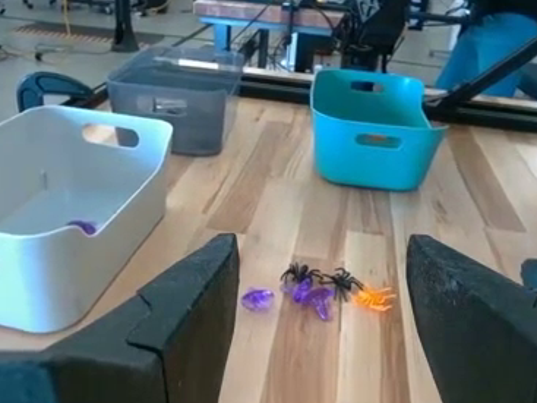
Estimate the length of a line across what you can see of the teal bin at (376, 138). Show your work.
Actual span ≈ 12.9 cm
Edge pixels: (313, 123), (441, 138)
Span in the image = √((441 - 313)² + (138 - 123)²) = 129 px
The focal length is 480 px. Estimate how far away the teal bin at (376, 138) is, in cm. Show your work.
Depth = focal length · actual span / span in the image = 480 · 12.9 / 129 = 48.0 cm
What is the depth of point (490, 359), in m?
0.071
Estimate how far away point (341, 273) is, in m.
0.380
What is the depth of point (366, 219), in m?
0.462
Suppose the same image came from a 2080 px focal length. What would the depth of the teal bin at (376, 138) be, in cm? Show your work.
Depth = focal length · actual span / span in the image = 2080 · 12.9 / 129 = 208.0 cm
